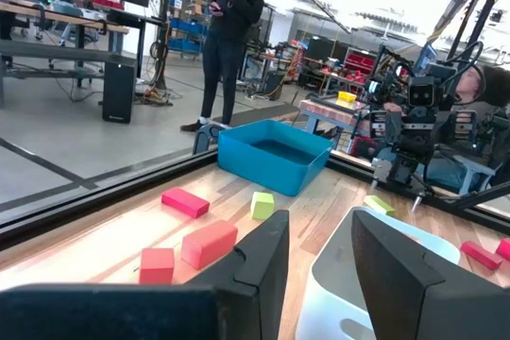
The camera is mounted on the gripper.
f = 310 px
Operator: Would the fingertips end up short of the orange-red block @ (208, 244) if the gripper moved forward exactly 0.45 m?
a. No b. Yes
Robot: a. No
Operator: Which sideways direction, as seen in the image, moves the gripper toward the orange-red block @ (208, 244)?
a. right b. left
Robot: b. left
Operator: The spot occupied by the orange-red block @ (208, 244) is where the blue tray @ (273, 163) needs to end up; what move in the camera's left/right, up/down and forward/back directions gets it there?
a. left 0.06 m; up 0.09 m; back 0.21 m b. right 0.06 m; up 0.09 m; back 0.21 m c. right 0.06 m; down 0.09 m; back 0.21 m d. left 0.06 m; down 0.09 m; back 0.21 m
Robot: d. left 0.06 m; down 0.09 m; back 0.21 m
